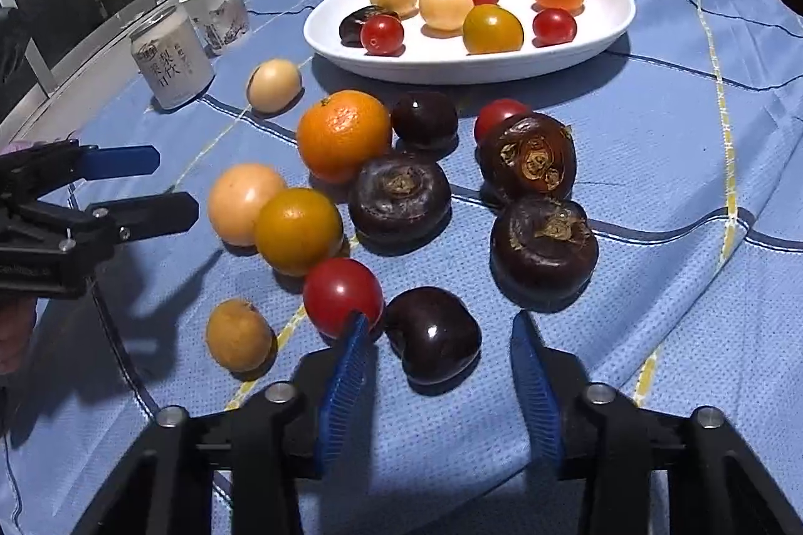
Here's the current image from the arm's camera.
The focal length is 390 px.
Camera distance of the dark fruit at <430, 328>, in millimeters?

Around 113 millimeters

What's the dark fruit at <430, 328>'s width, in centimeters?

Around 2.7 centimeters

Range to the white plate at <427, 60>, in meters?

Around 0.185 meters

